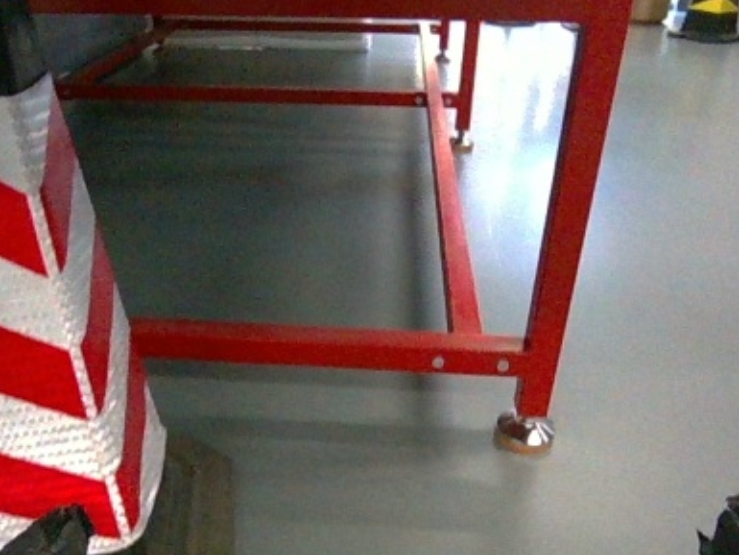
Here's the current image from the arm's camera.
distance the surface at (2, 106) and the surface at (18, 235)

9.6 cm

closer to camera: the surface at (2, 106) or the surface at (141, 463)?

the surface at (2, 106)

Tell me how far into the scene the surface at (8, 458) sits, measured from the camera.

64.2 cm

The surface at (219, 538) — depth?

81.4 cm

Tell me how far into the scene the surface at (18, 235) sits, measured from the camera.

58.8 cm

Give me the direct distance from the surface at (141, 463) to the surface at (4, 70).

38.9 cm

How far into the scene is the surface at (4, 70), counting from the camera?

55.9 cm

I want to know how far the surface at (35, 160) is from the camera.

58.8 cm

